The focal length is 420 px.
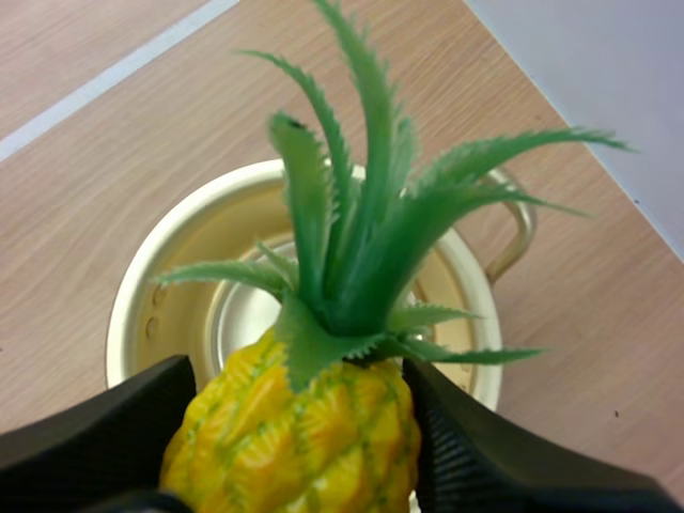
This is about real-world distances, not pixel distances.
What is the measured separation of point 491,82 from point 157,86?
216mm

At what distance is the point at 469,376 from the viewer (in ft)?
0.552

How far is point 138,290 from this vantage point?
17.9 cm

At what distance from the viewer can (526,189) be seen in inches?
9.95

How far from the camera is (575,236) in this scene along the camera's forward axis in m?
0.249

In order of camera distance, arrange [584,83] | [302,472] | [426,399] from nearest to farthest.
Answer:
[302,472]
[426,399]
[584,83]

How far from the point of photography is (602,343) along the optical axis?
24.0cm

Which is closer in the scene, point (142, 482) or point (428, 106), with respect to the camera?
point (142, 482)

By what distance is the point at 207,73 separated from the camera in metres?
0.268

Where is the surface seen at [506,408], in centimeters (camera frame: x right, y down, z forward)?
(9.3, 8.5, 23.7)

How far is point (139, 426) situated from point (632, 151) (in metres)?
0.294

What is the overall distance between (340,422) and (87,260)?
0.237 m

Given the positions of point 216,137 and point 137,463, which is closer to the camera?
point 137,463

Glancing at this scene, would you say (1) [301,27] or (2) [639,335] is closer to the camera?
(2) [639,335]

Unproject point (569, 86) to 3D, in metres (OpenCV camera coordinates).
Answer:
(0.143, -0.111, 0.261)

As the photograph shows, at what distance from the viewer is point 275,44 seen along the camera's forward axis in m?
0.270

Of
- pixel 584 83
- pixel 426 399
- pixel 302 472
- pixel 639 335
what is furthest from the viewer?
pixel 584 83

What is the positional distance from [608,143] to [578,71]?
0.169ft

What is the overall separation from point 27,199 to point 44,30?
0.117 meters

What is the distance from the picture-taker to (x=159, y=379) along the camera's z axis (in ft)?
0.329

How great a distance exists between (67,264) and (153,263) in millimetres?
113

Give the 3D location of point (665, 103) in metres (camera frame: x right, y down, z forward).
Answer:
(0.200, -0.099, 0.257)

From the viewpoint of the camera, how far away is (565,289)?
0.805 feet
